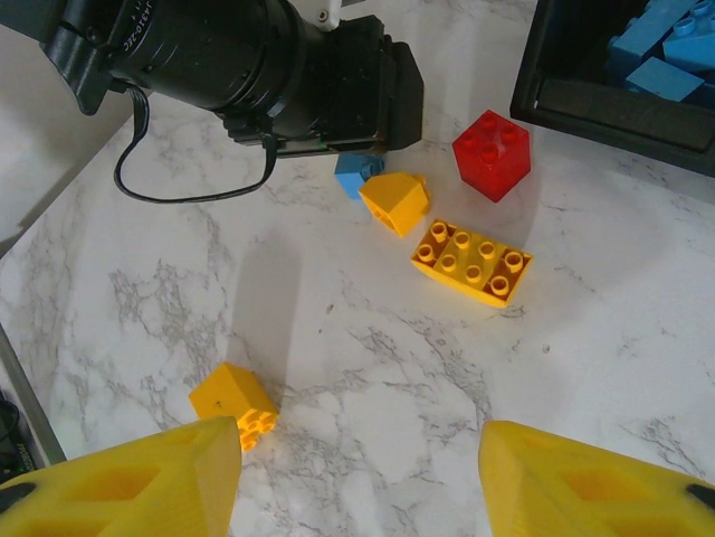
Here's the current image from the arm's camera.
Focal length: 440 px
Question: To get the long yellow brick at pixel (472, 261) sliding toward the small yellow cube at pixel (232, 404), which side of it do I hit, left or right, camera view?
Answer: right

Question: If the long yellow brick at pixel (472, 261) were removed, would the number of items to the left of the gripper, from the camera's view, go down?
Answer: no

Question: To widen the gap between the red brick at pixel (492, 152) and the small yellow cube at pixel (232, 404) by moving only the small yellow cube at pixel (232, 404), should it be shoved left or right in the image?
Answer: left

Question: Fill the blank with left or right so the sentence is incorrect for the camera view: 'The gripper is not to the ___ of the red brick at pixel (492, 152).'
Answer: left

